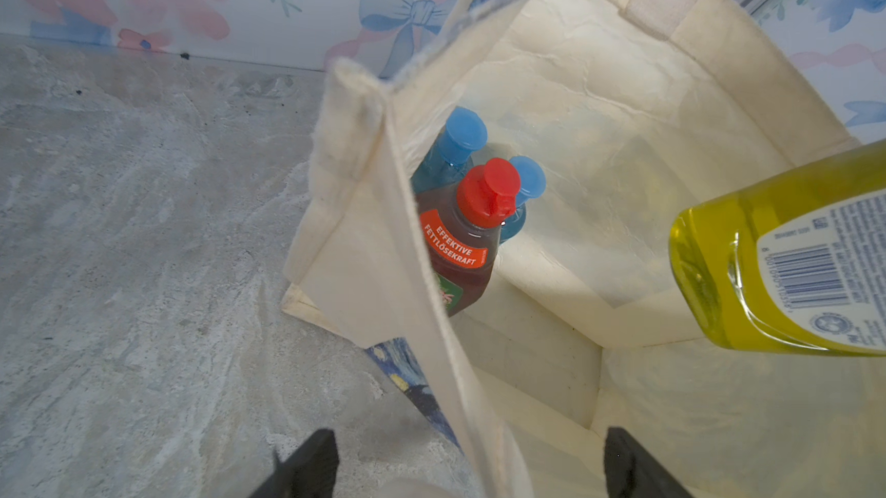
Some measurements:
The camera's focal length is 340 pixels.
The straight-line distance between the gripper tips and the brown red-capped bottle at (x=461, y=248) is 11.0 cm.
